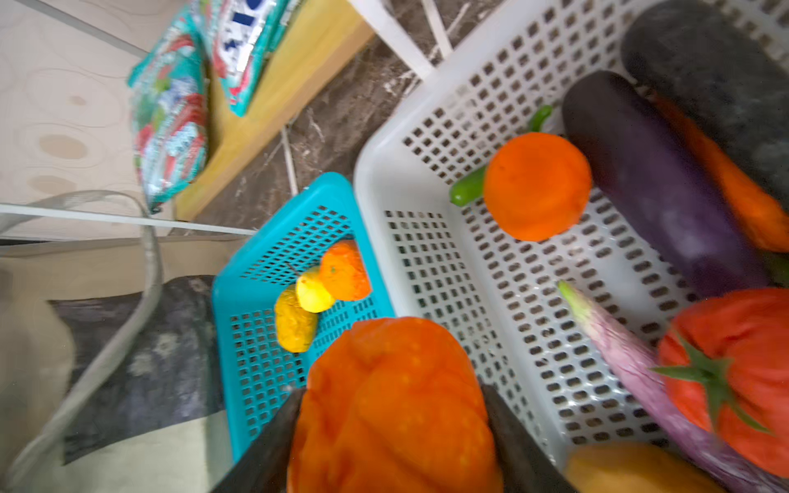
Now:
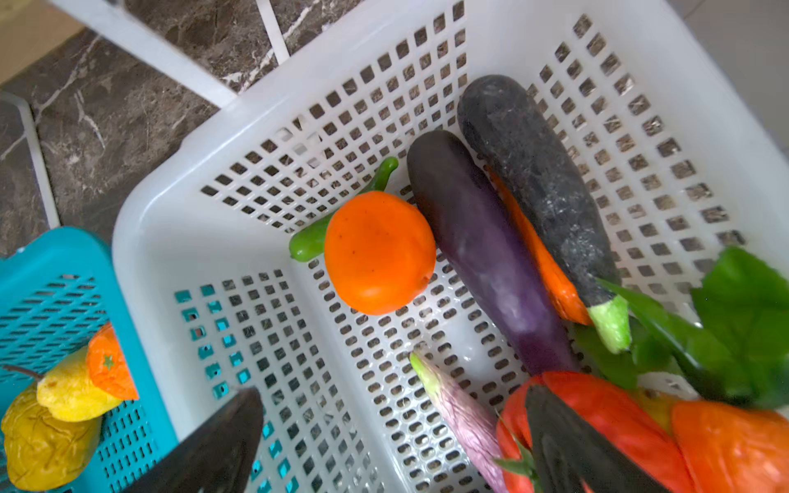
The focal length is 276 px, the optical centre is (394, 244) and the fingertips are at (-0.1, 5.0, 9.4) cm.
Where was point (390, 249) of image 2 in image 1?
[548, 175]
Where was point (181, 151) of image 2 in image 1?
[394, 114]
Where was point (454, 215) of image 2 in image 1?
[614, 145]
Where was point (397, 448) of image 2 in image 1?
[541, 374]
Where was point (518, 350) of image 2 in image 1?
[691, 276]
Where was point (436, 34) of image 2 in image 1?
out of view
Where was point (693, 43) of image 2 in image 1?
out of view
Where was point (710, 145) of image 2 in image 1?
out of view
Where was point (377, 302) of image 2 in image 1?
[533, 222]
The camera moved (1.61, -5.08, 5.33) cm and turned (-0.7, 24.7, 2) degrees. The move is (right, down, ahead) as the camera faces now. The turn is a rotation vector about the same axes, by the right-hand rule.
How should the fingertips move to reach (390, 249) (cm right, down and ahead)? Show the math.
Same point in image 1: (548, 175)
Lens distortion: small
With the camera's turn undone = (548, 175) rotated by (0.7, -24.7, -2) degrees = (414, 177)
Disparity in y = 177 - 249 = -72 px
Pixels from centre = 177 - 244 = -67 px
Depth = (focal length * move down - pixels from centre * move ahead) / disparity = (276 * (-5.08) - (-67) * 5.33) / (-72) = (-1402.08 - (-357.11)) / (-72) = -1044.97 / (-72) = 14.5 cm
Right of the camera = (x - centre x) * depth / focal length = (390 - 394) * 14.5 / 276 = -0.2 cm
Down from the camera = (y - centre y) * depth / focal length = (249 - 244) * 14.5 / 276 = 0.3 cm
Offset = (right, down, depth) - fingertips = (-0.2, 0.3, 14.5) - (-0.1, 5.0, 9.4) = (-0.1, -4.7, 5.1) cm
Between the fingers? no
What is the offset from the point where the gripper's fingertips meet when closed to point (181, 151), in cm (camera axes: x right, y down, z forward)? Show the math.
Same point in image 1: (394, 114)
Lens distortion: small
With the camera's turn undone = (394, 114) rotated by (0.7, -24.7, -2) degrees = (261, 98)
Disparity in x = 261 - 181 = 80 px
Pixels from centre = 261 - 394 = -133 px
Depth = (focal length * move right - pixels from centre * move ahead) / disparity = (276 * 1.61 - (-133) * 5.33) / 80 = (444.36 - (-708.89)) / 80 = 1153.25 / 80 = 14.4 cm
Right of the camera ≈ -11.2 cm
Down from the camera ≈ -4.5 cm
Offset = (right, down, depth) - fingertips = (-11.2, -4.5, 14.4) - (-0.1, 5.0, 9.4) = (-11.1, -9.5, 5.0) cm
Between the fingers? no
